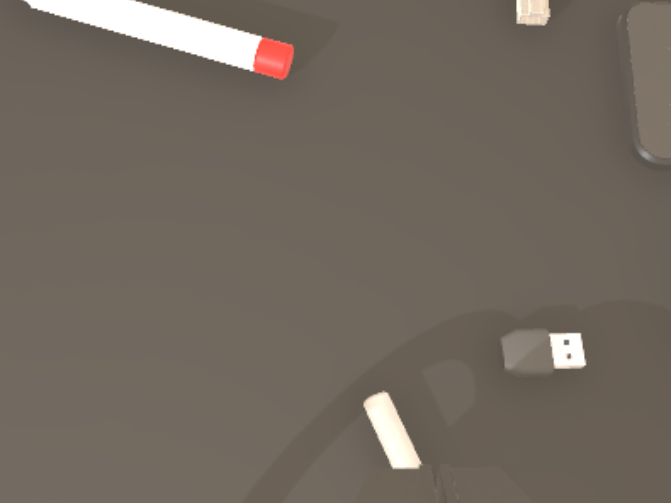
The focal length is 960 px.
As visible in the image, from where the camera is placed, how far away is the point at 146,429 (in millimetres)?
337

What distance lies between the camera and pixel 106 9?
1.258ft

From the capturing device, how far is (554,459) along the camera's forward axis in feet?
1.132

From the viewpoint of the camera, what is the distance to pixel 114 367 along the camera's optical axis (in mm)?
344

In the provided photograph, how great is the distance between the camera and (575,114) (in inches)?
15.62

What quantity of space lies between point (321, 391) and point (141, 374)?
65 mm

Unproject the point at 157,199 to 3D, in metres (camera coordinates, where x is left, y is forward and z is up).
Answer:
(0.069, 0.369, 0.020)

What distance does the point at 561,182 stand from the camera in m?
0.385

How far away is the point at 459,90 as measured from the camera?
39.7cm

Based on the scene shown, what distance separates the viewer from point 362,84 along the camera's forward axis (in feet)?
1.295

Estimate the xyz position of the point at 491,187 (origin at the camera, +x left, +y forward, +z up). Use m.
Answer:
(-0.061, 0.382, 0.025)

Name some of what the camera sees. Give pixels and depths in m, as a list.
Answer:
- marker (150, 22): 0.383 m
- plug (539, 352): 0.350 m
